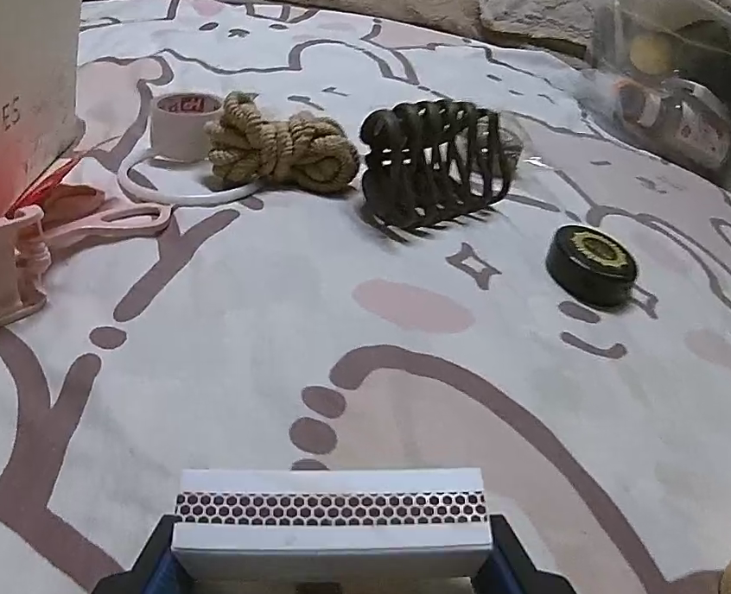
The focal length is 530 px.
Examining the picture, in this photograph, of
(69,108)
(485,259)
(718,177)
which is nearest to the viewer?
(485,259)

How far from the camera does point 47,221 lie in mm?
211

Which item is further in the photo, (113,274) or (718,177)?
(718,177)

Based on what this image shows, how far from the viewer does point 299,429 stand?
5.99 inches

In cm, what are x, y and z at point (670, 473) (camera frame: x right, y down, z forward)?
(11.5, 6.0, 16.7)

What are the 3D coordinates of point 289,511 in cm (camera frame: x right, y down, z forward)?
(-1.5, 4.2, 9.8)

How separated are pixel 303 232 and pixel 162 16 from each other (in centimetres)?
53.7

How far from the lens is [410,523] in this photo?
97 millimetres

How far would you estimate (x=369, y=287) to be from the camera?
21.7 cm

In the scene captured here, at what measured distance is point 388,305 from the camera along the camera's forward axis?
0.211 meters

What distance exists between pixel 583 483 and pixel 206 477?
12.0 centimetres

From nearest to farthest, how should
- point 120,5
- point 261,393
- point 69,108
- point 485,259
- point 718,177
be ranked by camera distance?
point 261,393 → point 485,259 → point 69,108 → point 718,177 → point 120,5

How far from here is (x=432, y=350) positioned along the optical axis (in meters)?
0.194

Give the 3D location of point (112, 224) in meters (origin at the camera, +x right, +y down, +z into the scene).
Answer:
(-0.113, -0.037, 0.221)

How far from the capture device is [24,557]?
9.9 centimetres

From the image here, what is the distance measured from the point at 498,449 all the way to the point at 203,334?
0.107 metres

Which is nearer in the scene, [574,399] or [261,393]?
[261,393]

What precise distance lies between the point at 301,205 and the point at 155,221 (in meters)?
0.072

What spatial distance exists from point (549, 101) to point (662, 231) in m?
0.282

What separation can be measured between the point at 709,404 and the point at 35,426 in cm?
26.8

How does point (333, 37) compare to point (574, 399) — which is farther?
point (333, 37)

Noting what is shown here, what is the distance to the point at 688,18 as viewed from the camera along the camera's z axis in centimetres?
45.1

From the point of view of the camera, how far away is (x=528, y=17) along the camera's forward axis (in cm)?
80.6
